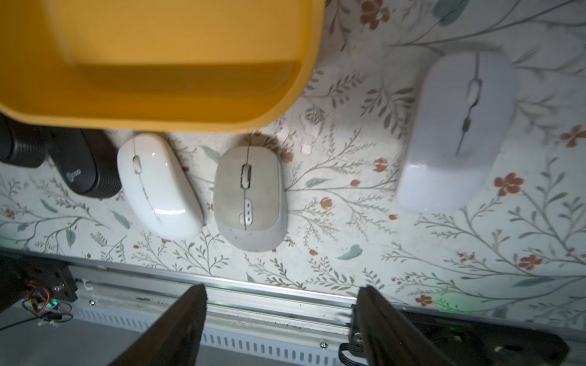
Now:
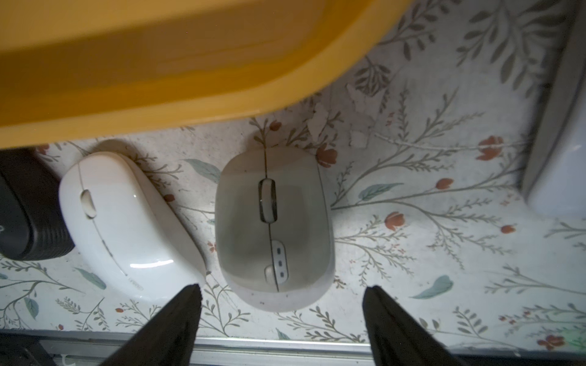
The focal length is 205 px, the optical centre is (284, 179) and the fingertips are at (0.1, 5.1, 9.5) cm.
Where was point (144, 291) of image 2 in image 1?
[163, 227]
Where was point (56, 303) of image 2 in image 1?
[89, 236]
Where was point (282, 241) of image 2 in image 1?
[251, 200]
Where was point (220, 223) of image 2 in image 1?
[216, 186]
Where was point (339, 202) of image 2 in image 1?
[293, 186]
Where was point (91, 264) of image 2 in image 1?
[131, 204]
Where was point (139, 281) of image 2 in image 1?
[161, 218]
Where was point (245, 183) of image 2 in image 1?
[234, 164]
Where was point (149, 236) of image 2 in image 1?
[172, 191]
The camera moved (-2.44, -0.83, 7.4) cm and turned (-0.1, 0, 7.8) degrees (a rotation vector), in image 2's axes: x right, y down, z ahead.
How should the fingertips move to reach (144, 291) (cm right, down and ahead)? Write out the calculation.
In image 1: (163, 227)
Lens distortion: small
Without the rotation = (163, 227) rotated by (0.1, 0, -7.8) degrees = (171, 243)
Disparity in y = 243 - 291 = -48 px
Pixels from centre = 243 - 179 = 64 px
Depth = (focal length × move down - pixels from centre × move ahead) / disparity = (205 × (-0.83) - 64 × 7.4) / (-48) = (-170.15 - 473.6) / (-48) = -643.75 / (-48) = 13.4 cm
Right of the camera ≈ -9.1 cm
Down from the camera ≈ 6.8 cm
From the fingertips = (right, down, depth) - fingertips = (-9.1, 6.8, 13.4) - (0.1, 5.1, 9.5) = (-9.2, 1.7, 3.9) cm
Between the fingers? no
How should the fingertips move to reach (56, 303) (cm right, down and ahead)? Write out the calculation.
In image 1: (89, 236)
Lens distortion: small
Without the rotation = (89, 236) rotated by (0.1, 0, -7.8) degrees = (99, 262)
Disparity in x = 99 - 56 = 43 px
Pixels from centre = 99 - 284 = -185 px
Depth = (focal length × move right - pixels from centre × move ahead) / disparity = (205 × (-2.44) - (-185) × 7.4) / 43 = (-500.2 - (-1369)) / 43 = 868.8 / 43 = 20.2 cm
Right of the camera ≈ -22.5 cm
Down from the camera ≈ 11.5 cm
From the fingertips = (right, down, depth) - fingertips = (-22.5, 11.5, 20.2) - (0.1, 5.1, 9.5) = (-22.6, 6.4, 10.7) cm
Between the fingers? no
